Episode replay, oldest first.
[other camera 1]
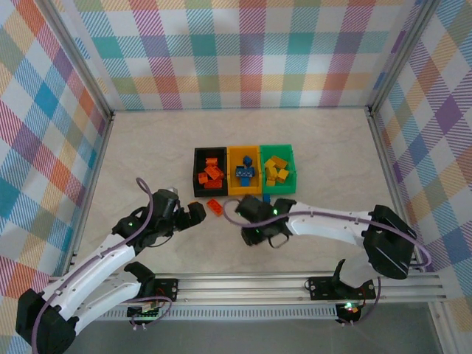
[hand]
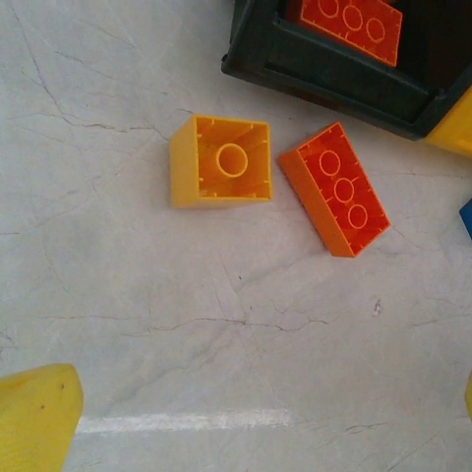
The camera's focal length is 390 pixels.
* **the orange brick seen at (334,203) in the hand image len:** 6.3 cm
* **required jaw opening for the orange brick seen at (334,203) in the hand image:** 3.8 cm
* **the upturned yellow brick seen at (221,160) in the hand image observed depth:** 15.4 cm
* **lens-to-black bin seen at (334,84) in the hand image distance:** 18.0 cm
